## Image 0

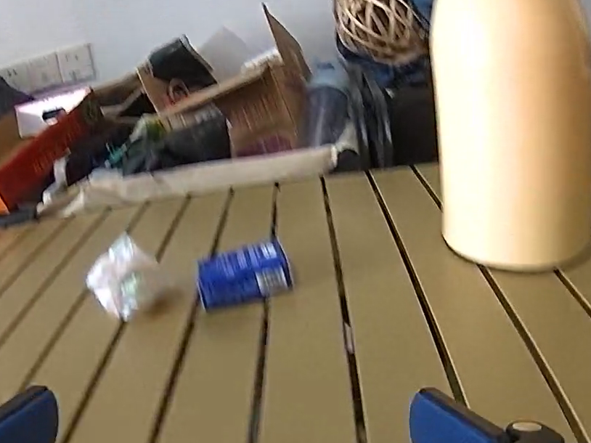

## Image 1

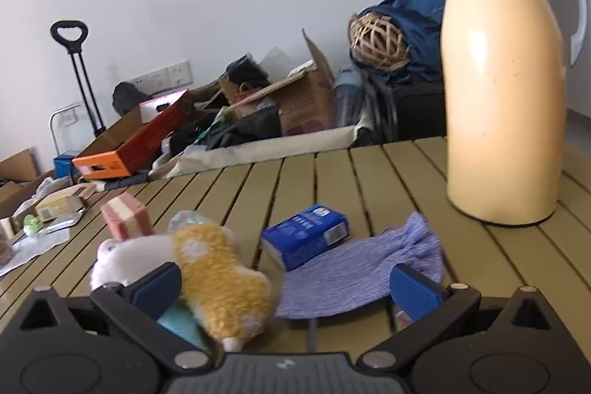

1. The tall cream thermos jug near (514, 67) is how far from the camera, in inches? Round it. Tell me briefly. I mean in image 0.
Looks like 13 in.
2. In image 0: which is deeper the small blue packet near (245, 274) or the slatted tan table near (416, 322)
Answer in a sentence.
The small blue packet, it's more distant.
